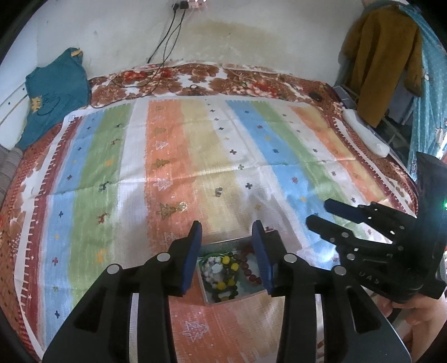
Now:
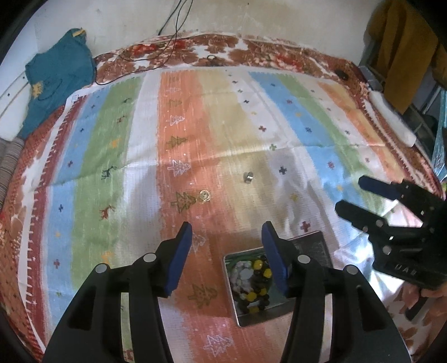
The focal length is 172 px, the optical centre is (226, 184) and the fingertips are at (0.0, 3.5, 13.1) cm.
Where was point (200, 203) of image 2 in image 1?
[179, 212]
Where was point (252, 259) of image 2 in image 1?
[221, 255]
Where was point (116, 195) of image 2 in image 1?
[110, 204]
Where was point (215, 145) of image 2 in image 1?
[193, 166]
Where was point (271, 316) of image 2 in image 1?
[240, 305]
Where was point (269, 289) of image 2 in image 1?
[238, 281]
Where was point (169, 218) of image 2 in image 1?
[154, 223]
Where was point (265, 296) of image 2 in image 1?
[233, 286]
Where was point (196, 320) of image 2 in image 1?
[176, 308]
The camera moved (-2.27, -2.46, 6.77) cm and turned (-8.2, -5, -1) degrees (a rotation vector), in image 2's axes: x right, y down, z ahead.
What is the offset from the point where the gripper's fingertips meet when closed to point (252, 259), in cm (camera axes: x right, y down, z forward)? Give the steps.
Same point in image 1: (221, 255)
Lens distortion: small
Without the rotation = (221, 255) rotated by (8.2, 5, 1) degrees = (235, 228)
Parallax in y = 228 - 259 = -31 px
Pixels from centre = 228 - 184 = 44 px
Depth = (focal length * move down - pixels from centre * move ahead) / parallax = (172 * (-2.46) - 44 * 6.77) / (-31) = (-423.12 - 297.88) / (-31) = -721 / (-31) = 23.3 cm
Right of the camera: about 3.8 cm
Down from the camera: about 11.0 cm
Offset = (right, down, depth) - fingertips = (3.8, 11.0, 23.3) - (0.0, 3.5, 13.1) = (3.8, 7.5, 10.2) cm
If I closed now, would that point be between the fingertips? no
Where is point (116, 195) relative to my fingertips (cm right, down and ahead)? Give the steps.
Same point in image 1: (110, 204)
Lens distortion: too large to triangulate
Depth: about 25.7 cm
Right of the camera: about -19.5 cm
Down from the camera: about 2.0 cm
Offset = (right, down, depth) - fingertips = (-19.5, 2.0, 25.7) - (0.0, 3.5, 13.1) = (-19.5, -1.5, 12.6) cm
If I closed now, would that point be between the fingertips? no
